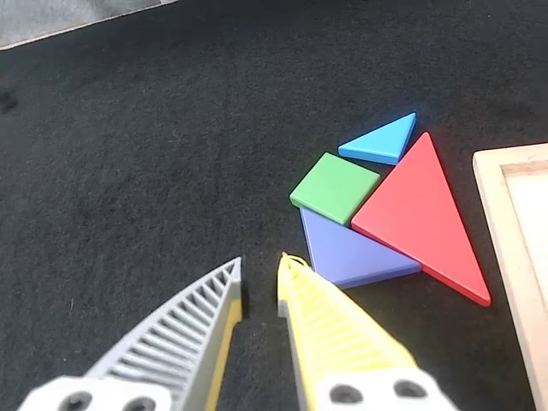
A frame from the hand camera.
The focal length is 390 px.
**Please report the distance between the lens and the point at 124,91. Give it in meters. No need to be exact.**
0.32 meters.

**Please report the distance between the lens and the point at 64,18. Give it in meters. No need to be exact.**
0.41 meters.

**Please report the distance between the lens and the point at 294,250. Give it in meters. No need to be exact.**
0.20 meters.

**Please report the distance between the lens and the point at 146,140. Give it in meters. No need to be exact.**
0.28 meters.

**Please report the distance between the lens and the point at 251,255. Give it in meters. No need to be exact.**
0.21 meters.

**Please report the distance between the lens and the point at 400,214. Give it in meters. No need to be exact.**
0.19 meters.

